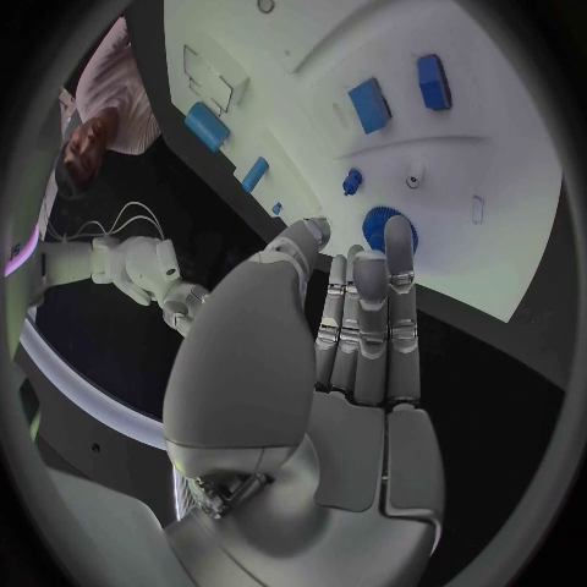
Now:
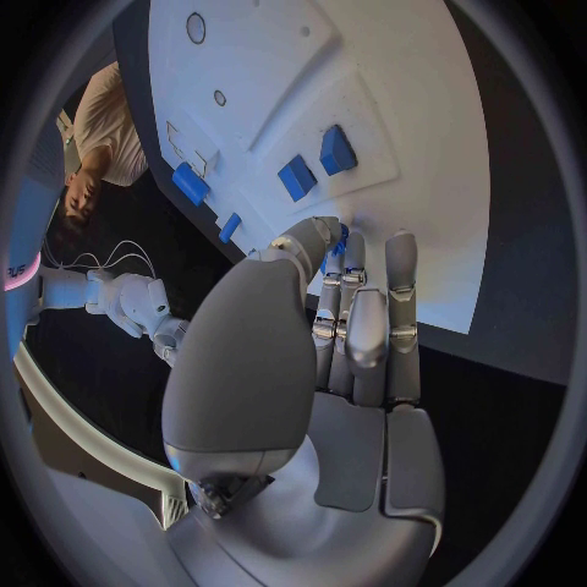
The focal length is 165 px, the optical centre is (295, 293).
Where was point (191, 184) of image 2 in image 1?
[207, 126]
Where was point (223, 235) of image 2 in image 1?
[244, 184]
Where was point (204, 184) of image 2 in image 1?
[223, 126]
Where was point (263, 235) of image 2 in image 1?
[294, 186]
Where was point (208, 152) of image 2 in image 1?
[235, 78]
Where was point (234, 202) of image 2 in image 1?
[260, 144]
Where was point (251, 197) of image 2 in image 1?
[285, 137]
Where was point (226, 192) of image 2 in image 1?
[251, 133]
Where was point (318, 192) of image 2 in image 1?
[389, 131]
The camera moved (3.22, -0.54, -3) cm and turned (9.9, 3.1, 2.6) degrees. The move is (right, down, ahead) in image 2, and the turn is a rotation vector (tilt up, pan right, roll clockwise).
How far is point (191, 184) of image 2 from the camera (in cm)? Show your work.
In image 1: (207, 126)
Lens distortion: too large to triangulate
Depth: about 21.0 cm
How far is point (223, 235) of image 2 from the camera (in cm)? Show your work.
In image 1: (244, 184)
Lens distortion: too large to triangulate
Depth: about 21.9 cm
